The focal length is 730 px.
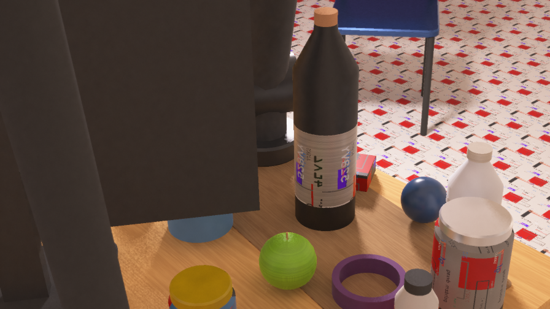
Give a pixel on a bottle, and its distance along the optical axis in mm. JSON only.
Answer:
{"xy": [325, 127], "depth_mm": 960}

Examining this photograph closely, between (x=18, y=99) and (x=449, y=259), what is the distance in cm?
58.4

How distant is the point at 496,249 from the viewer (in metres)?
0.803

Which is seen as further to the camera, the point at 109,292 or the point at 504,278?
the point at 504,278

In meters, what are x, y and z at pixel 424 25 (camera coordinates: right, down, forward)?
(0.583, -0.504, 2.856)

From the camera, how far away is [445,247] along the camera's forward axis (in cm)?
82.1

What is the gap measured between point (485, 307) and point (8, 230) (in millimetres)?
566

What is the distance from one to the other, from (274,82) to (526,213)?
5.479ft

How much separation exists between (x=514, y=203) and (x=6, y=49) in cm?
245.1

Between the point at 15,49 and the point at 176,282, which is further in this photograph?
the point at 176,282

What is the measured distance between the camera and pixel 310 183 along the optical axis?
3.313ft

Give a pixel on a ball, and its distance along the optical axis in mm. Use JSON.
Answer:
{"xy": [423, 199], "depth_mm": 1013}

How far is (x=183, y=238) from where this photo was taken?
1030 mm

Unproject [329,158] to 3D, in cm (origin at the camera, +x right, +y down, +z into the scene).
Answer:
(7.3, 0.5, 98.3)

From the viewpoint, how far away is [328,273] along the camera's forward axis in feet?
3.157

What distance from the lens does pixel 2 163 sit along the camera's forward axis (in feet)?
2.708

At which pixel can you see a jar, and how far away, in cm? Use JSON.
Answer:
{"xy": [471, 254], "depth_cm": 80.4}

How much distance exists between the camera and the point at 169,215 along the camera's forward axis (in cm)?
92.5

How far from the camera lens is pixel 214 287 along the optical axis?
0.787 meters

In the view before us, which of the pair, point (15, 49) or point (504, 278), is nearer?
point (15, 49)
